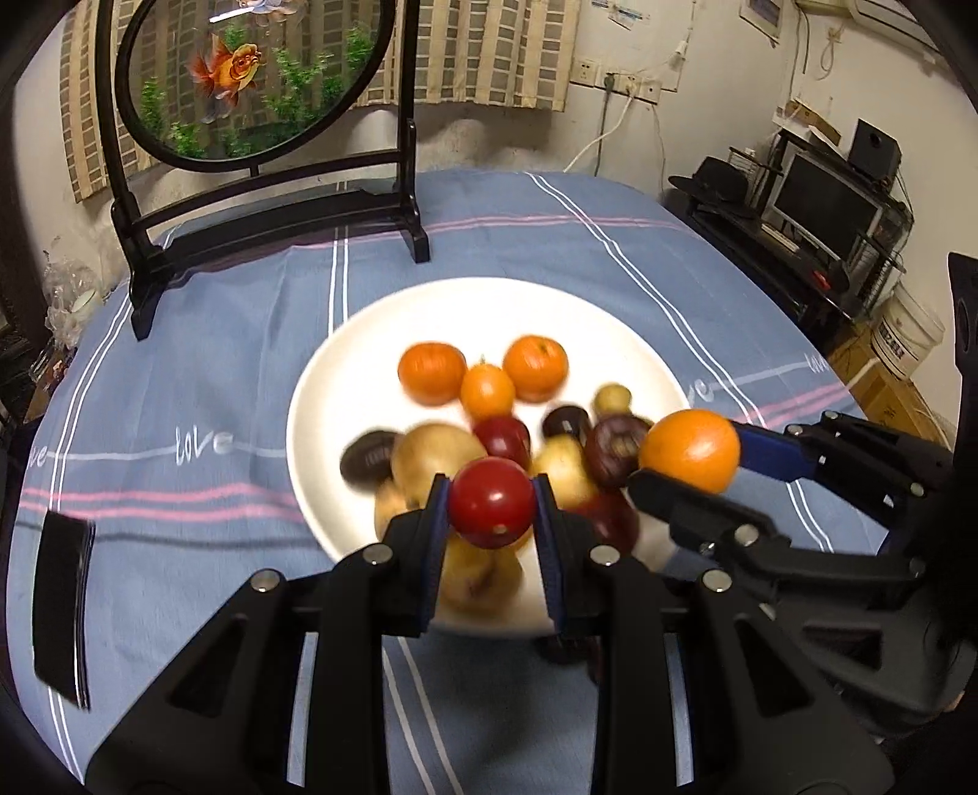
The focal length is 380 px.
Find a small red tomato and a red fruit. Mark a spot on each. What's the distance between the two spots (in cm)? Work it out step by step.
Small red tomato: at (490, 498), depth ≈ 10.0 cm
Red fruit: at (609, 512), depth ≈ 16.7 cm
Offset in the image plane ≈ 6.5 cm
Depth offset = 16.7 − 10.0 = 6.7 cm
Straight-line distance = √(offset in the image plane² + depth offset²) = √(6.5² + 6.7²) = 9.3 cm
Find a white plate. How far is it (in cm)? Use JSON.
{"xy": [348, 390], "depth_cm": 23.6}
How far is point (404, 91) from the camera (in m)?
0.293
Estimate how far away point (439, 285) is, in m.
0.289
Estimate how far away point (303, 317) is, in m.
0.301
